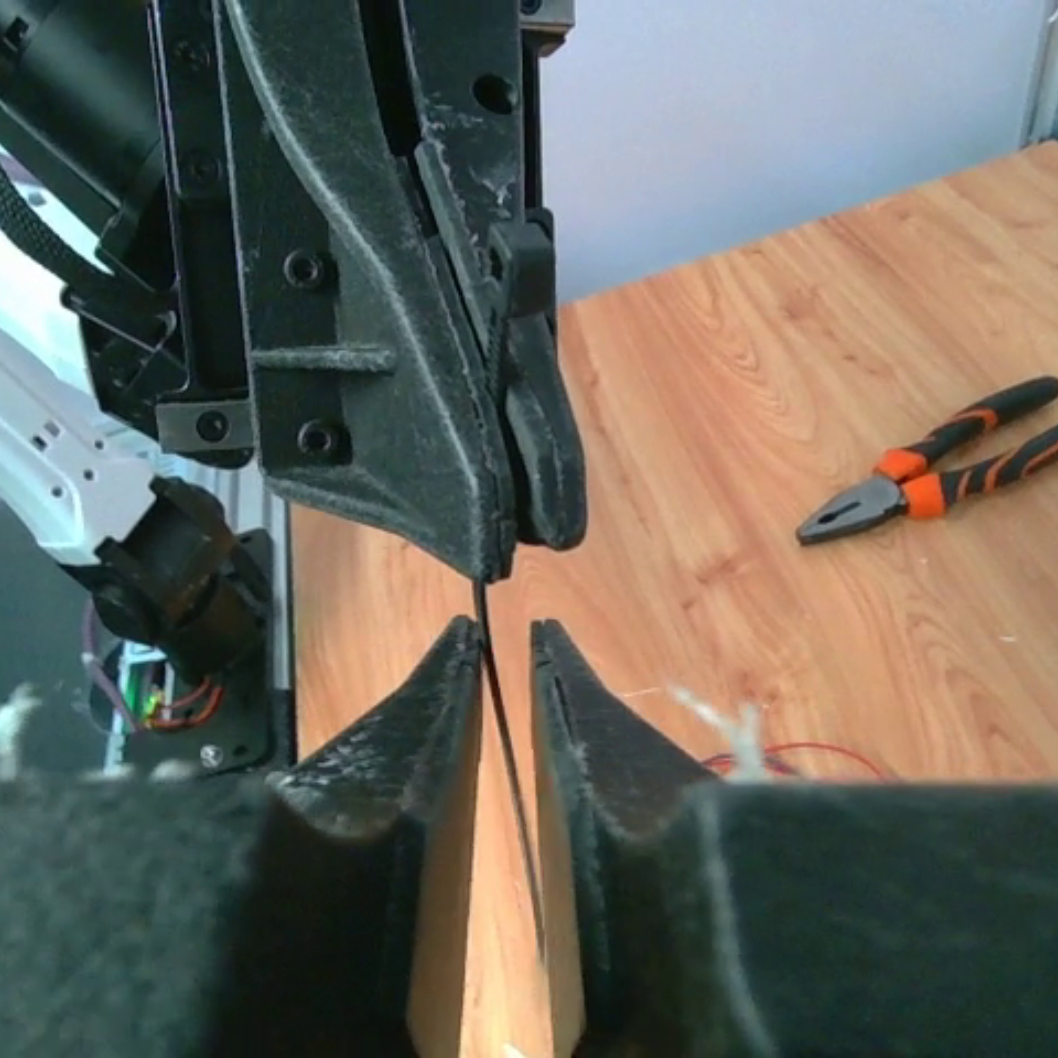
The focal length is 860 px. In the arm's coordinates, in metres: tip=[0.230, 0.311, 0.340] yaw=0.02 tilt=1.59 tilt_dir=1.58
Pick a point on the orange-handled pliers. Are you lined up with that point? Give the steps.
Orange-handled pliers: at (902, 486)
Spot straight below the gripper: (474, 636)
Offset right in the picture ≈ 0.184 m
Offset up in the picture ≈ 0.279 m
Picture right, in the arm's axes = (cos(yaw), sin(yaw)) = (cos(0.02), sin(0.02)) = (1.000, 0.020)
Picture up, in the arm's axes = (-sin(yaw), cos(yaw)) = (-0.020, 1.000)
Move = offset right × picture right + offset up × picture up = 0.184 × (1.000, 0.020) + 0.279 × (-0.020, 1.000) = (0.178, 0.283) m
New position = tip + move = (0.230, 0.311) + (0.178, 0.283) = (0.408, 0.594) m
Distance to move = √(0.178² + 0.283²) = 0.334 m
Lined up (within 0.02 m)? 0.334 ≥ 0.02, so no
